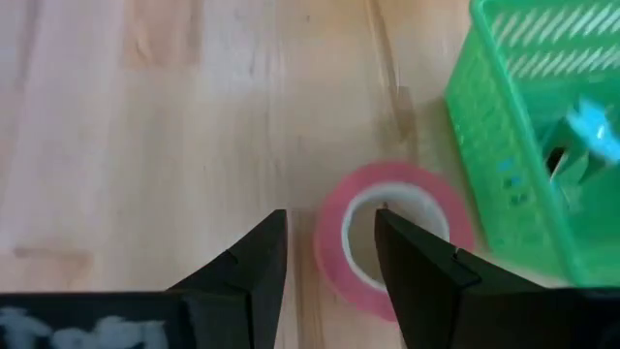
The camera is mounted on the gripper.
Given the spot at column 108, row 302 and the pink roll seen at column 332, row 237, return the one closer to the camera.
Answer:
spot at column 108, row 302
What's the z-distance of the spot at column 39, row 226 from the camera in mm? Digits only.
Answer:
139
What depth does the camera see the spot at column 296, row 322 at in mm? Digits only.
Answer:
134
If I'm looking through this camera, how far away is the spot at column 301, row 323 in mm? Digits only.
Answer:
134
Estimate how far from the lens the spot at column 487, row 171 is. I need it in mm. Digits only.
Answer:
133
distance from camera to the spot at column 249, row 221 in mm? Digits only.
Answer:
145
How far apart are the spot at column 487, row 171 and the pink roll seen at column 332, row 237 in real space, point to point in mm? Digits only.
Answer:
72
